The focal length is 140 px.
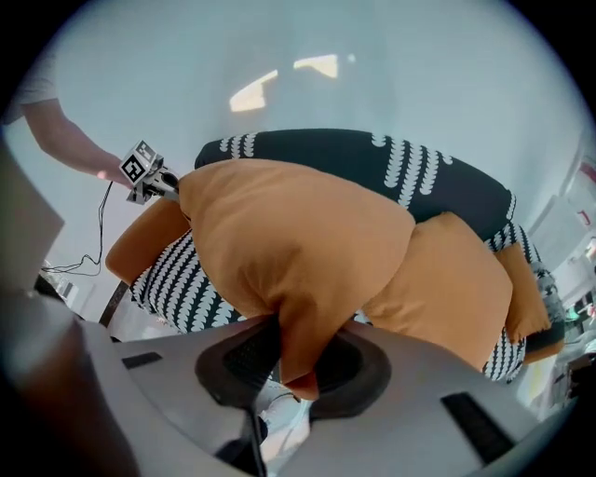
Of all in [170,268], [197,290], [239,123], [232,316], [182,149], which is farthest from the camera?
[182,149]

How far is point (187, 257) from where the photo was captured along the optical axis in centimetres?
41.0

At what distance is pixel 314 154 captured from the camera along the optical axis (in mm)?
430

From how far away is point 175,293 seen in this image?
1.084 ft

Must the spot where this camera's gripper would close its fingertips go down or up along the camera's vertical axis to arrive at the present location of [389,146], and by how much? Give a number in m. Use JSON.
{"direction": "up", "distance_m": 0.357}

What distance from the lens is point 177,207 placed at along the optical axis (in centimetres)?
42.8

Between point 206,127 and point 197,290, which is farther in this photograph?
point 206,127

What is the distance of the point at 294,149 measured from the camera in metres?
0.439

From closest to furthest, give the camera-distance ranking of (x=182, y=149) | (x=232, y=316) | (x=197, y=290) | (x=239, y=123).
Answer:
(x=232, y=316)
(x=197, y=290)
(x=239, y=123)
(x=182, y=149)

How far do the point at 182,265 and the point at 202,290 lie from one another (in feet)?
0.475

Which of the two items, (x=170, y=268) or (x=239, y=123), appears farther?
(x=239, y=123)

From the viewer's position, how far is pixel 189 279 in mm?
358

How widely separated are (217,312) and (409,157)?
0.713m

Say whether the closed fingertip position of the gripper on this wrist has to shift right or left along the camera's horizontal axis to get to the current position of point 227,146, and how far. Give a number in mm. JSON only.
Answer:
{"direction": "left", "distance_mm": 287}

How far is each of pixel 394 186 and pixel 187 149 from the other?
997 mm

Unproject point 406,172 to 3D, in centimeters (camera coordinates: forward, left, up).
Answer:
(36.5, -35.6, 22.9)

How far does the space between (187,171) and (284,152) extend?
0.667 m

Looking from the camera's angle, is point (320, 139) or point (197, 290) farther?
point (320, 139)

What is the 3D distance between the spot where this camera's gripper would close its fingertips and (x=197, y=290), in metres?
0.366

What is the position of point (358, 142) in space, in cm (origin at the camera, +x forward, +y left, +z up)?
(37.5, -19.3, 32.2)

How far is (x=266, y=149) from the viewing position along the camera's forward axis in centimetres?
46.0

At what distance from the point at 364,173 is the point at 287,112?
1.156ft

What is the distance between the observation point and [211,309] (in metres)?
0.304

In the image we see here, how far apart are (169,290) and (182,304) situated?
84 mm

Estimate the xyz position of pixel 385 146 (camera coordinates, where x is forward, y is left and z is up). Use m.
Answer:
(0.354, -0.277, 0.305)

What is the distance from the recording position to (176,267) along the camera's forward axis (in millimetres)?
387

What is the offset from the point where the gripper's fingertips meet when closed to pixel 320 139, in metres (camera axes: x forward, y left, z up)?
(0.299, -0.084, 0.398)
